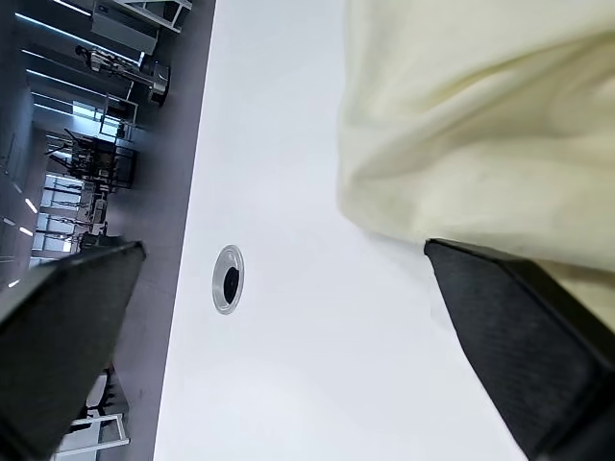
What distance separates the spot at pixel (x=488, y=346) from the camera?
2.7in
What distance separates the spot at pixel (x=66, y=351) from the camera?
2.4in
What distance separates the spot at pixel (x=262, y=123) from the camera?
12.7in
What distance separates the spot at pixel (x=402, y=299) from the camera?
6.1in
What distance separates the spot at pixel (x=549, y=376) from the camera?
2.0in
